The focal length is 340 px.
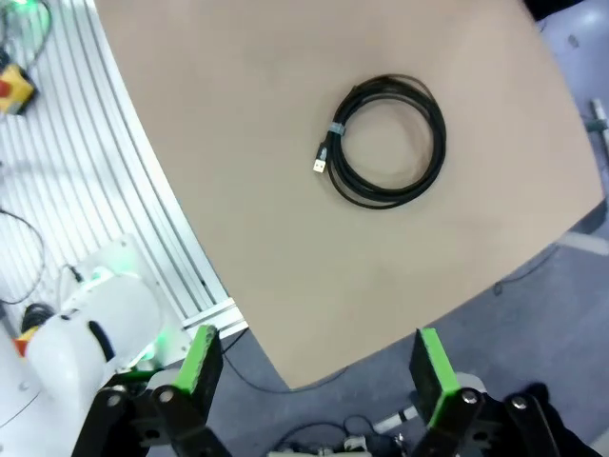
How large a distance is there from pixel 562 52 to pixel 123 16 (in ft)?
6.300

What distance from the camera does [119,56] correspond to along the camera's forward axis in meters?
0.370

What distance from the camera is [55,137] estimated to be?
51.5cm

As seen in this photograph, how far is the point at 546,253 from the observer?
1.361 metres

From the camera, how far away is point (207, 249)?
0.405 metres

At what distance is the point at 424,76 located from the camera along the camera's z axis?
39.1 cm

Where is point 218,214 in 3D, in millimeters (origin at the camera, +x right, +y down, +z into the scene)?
(-105, -25, 402)

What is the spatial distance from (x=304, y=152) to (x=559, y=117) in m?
0.397

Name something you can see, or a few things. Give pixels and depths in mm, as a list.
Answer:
- coil (386, 143): 400 mm

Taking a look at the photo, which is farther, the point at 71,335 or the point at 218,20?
the point at 218,20

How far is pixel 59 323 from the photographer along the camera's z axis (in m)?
0.345

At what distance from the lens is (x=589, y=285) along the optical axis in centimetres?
140.0

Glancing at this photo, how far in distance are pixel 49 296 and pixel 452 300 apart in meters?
0.720

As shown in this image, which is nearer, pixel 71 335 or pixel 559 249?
pixel 71 335

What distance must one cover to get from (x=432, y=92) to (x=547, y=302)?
5.043 feet

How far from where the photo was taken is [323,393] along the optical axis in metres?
1.391

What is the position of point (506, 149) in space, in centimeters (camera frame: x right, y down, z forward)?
(27.4, -11.7, 40.6)

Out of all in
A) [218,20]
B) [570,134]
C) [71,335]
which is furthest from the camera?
[570,134]
